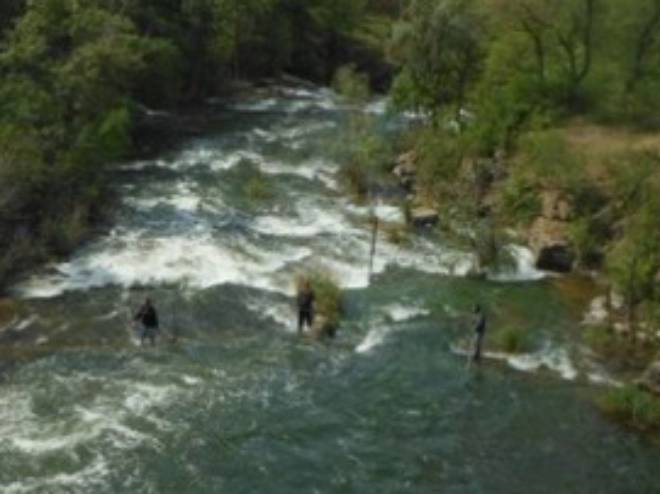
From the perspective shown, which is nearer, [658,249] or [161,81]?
[658,249]

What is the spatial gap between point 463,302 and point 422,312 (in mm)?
1424

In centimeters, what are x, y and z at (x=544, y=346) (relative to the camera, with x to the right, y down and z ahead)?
(500, 235, 2755)

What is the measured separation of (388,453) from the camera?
71.8 feet

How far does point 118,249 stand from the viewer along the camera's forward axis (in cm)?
3204

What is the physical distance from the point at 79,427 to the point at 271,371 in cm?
505

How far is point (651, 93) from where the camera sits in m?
40.3

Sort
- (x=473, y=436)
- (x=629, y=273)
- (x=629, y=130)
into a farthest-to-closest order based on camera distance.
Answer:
(x=629, y=130)
(x=629, y=273)
(x=473, y=436)

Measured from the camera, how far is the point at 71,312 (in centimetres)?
2750

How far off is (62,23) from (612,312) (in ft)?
75.4

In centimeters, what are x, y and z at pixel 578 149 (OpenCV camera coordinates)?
(798, -318, 3788)

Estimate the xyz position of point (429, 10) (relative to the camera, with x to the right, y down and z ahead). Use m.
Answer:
(3.66, -8.82, 42.75)

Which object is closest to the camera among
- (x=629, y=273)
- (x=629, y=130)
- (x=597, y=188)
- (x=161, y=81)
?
(x=629, y=273)

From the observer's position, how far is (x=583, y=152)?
3748cm

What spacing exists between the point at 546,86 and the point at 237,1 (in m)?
19.2

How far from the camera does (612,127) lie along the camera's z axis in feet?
135

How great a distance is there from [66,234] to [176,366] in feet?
27.4

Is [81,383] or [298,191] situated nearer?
[81,383]

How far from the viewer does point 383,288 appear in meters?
30.7

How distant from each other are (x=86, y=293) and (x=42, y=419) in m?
7.45

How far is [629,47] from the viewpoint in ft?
134

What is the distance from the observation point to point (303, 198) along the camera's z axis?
3872 cm

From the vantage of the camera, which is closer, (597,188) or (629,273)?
(629,273)
